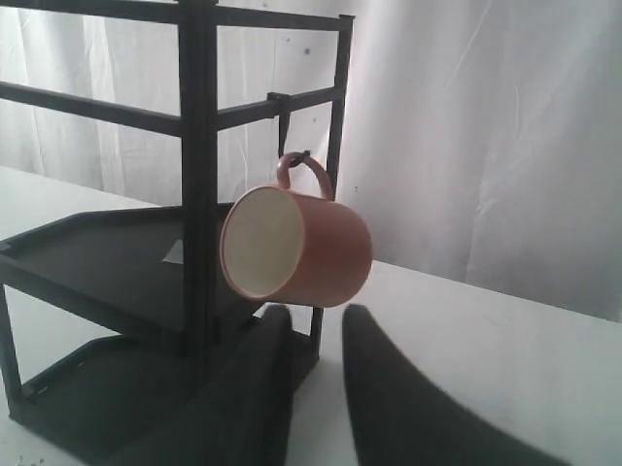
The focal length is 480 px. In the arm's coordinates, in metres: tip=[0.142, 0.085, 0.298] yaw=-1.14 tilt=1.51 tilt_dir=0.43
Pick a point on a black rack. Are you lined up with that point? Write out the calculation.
Black rack: at (200, 193)
Spot straight below the gripper: below the image
Offset right in the image: about -0.061 m
Offset up in the image: about 0.178 m
Image right, in the arm's axes = (cos(yaw), sin(yaw)) = (cos(-1.14), sin(-1.14)) = (0.418, -0.909)
Image up, in the arm's axes = (-sin(yaw), cos(yaw)) = (0.909, 0.418)
Move = offset right * image right + offset up * image up = -0.061 * (0.418, -0.909) + 0.178 * (0.909, 0.418) = (0.136, 0.130) m
New position = tip + move = (0.142, 0.085) + (0.136, 0.130) = (0.278, 0.215) m
Distance to move = sqrt(0.136^2 + 0.130^2) = 0.188 m
Lined up (within 0.02 m)? 0.188 >= 0.02, so no
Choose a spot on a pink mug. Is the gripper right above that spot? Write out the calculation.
Pink mug: at (300, 246)
Spot straight below the gripper: below the image
Offset right in the image: about 0.003 m
Offset up in the image: about 0.189 m
Image right, in the arm's axes = (cos(yaw), sin(yaw)) = (cos(-1.14), sin(-1.14)) = (0.418, -0.909)
Image up, in the arm's axes = (-sin(yaw), cos(yaw)) = (0.909, 0.418)
Move = offset right * image right + offset up * image up = 0.003 * (0.418, -0.909) + 0.189 * (0.909, 0.418) = (0.173, 0.076) m
New position = tip + move = (0.142, 0.085) + (0.173, 0.076) = (0.315, 0.161) m
Distance to move = sqrt(0.173^2 + 0.076^2) = 0.189 m
Lined up (within 0.02 m)? 0.189 >= 0.02, so no
